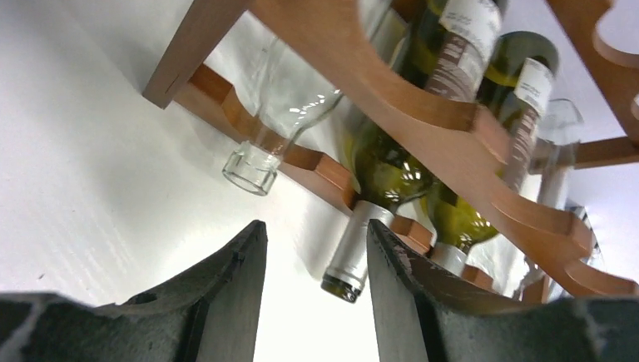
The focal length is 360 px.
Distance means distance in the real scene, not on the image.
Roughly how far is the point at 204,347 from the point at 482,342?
49 mm

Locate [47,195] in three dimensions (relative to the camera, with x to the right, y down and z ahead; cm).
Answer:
(-14.0, 0.8, 18.4)

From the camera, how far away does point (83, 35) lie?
201 mm

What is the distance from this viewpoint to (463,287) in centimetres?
8.1

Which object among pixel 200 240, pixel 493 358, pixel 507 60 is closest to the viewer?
pixel 493 358

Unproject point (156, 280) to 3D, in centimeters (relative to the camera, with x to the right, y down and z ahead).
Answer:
(-9.6, 5.8, 20.9)

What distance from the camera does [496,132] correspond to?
150 mm

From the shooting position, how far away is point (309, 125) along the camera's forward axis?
230 mm

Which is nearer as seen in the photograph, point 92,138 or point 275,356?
point 92,138

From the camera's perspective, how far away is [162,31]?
22.6 cm

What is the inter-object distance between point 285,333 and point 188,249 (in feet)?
0.303

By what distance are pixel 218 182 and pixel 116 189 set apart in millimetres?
59

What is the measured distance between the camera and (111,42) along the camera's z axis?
0.208 meters

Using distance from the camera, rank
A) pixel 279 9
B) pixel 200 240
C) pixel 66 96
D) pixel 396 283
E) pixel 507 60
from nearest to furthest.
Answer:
pixel 396 283 < pixel 279 9 < pixel 66 96 < pixel 200 240 < pixel 507 60

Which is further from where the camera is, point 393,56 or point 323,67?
point 393,56

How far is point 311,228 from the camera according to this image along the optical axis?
274 mm

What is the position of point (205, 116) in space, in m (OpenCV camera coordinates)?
(-0.071, -0.041, 0.226)

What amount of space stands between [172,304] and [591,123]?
1.683 ft

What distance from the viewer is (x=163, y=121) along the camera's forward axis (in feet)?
0.725

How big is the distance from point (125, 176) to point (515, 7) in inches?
14.93

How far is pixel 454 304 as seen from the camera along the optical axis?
67 millimetres

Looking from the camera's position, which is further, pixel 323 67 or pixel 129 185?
pixel 129 185

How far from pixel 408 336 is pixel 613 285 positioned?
0.234 m
